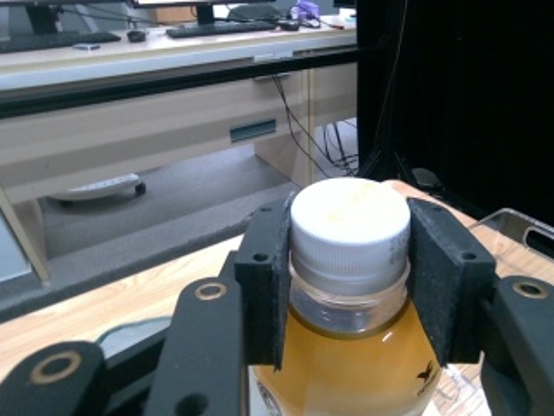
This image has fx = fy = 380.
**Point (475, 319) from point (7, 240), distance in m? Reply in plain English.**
It's about 1.56 metres.

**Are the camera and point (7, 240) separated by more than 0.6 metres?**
Yep

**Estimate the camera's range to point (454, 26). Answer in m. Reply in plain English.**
Close to 1.35 metres.

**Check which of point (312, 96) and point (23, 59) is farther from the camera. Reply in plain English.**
Farther: point (312, 96)

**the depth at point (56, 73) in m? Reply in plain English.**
The camera is 1.16 metres from point (56, 73).

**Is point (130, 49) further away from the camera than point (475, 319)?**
Yep

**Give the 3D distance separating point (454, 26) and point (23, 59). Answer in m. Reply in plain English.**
About 1.45 metres, straight-line.

